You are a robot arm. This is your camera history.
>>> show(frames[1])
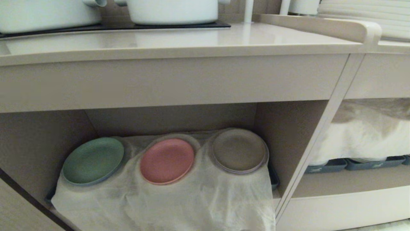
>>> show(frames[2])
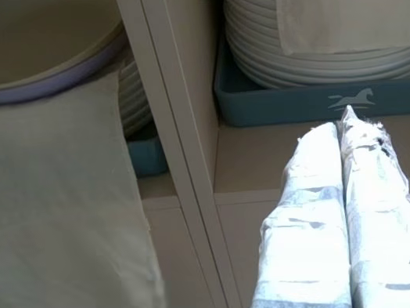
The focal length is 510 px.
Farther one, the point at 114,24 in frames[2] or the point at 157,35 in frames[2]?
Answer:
The point at 114,24 in frames[2].
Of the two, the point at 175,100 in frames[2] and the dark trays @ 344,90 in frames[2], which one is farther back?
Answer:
The dark trays @ 344,90 in frames[2].
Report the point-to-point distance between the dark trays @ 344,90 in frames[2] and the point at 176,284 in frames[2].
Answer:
10.0 in.
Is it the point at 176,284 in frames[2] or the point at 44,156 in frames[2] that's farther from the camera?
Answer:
The point at 176,284 in frames[2].
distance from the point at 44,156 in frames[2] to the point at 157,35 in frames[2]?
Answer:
6.6 in.
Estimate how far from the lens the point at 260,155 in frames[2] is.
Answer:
17.8 in.
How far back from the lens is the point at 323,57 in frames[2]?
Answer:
16.9 in.
